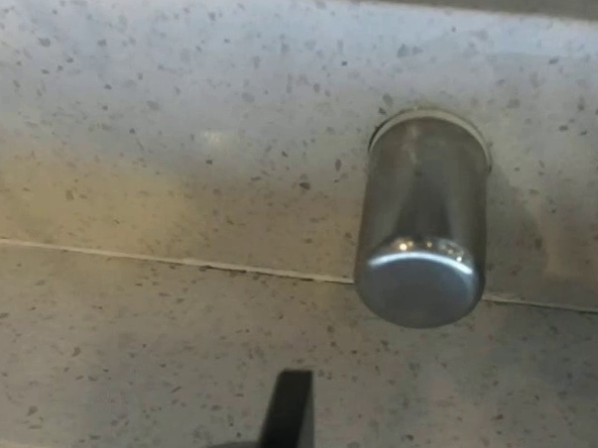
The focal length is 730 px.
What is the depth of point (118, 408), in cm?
27.8
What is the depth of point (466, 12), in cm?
23.1
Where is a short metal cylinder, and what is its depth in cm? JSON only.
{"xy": [422, 229], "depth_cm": 22.3}
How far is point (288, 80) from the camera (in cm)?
25.6
